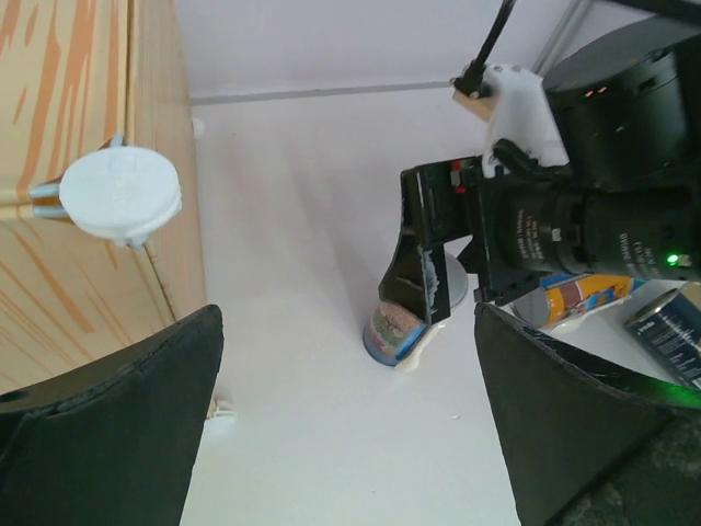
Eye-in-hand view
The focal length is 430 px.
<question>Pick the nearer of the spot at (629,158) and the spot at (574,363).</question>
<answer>the spot at (574,363)</answer>
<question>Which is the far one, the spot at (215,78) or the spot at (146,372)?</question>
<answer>the spot at (215,78)</answer>
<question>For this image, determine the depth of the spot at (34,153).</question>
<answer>about 14.2 cm</answer>
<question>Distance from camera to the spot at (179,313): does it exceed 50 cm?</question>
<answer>no</answer>
